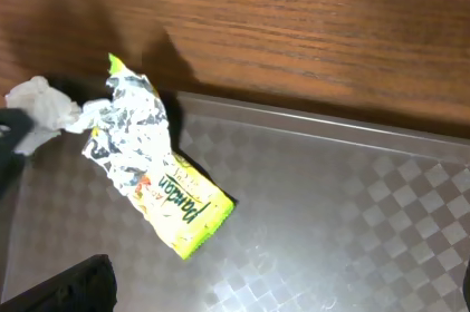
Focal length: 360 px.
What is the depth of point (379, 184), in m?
0.251
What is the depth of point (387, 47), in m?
0.253
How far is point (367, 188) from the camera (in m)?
0.252
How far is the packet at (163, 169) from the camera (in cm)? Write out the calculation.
Physical size ≈ 12.9 cm
Edge pixels: (101, 101), (218, 228)
Size in the image = √((218 - 101)² + (228 - 101)²) = 173 px
Depth = focal length × physical size / size in the image = 360 × 12.9 / 173 = 26.8 cm
